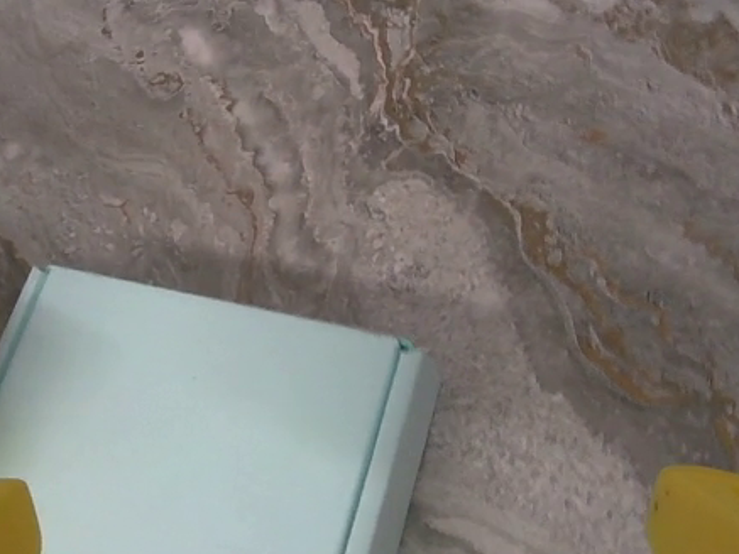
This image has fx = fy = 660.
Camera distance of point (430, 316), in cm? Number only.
23.8

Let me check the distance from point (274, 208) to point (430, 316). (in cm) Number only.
8.3

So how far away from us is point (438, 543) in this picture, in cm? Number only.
21.0

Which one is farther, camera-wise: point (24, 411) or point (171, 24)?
point (171, 24)

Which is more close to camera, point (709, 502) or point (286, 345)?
point (709, 502)

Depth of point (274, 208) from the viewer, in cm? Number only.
27.4

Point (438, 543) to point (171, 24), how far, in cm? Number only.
27.9

